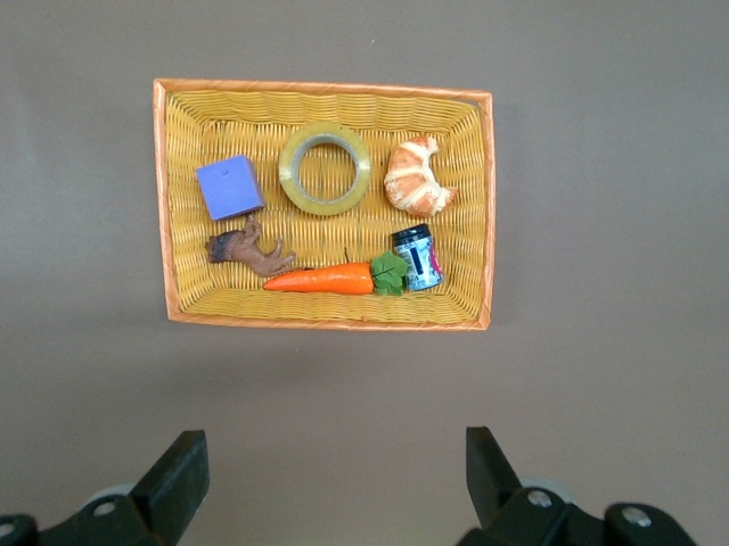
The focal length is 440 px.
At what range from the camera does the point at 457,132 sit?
56.2cm

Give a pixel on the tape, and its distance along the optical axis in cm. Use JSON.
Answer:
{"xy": [326, 208], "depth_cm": 56.9}

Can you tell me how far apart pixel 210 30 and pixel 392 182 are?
30.9 cm

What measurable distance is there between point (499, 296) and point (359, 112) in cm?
30.6

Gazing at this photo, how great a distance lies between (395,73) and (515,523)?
1.891 feet

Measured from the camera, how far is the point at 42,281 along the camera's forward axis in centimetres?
58.7

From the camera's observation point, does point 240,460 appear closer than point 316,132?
No

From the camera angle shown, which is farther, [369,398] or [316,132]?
[369,398]

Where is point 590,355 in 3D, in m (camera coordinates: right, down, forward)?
(0.315, 0.114, 0.618)

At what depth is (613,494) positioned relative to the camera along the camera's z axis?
638 mm

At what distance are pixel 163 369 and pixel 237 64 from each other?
0.420 metres

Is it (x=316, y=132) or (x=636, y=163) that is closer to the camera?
(x=316, y=132)

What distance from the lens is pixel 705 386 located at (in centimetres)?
62.7

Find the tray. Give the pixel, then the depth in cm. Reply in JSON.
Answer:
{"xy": [319, 89], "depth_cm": 51.0}

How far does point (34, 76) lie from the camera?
0.564 metres

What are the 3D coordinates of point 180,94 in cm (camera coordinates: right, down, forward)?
(-21.9, -21.1, 51.3)

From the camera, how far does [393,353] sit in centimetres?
60.9

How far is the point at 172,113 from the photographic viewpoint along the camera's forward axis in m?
0.519

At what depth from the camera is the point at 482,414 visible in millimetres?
620
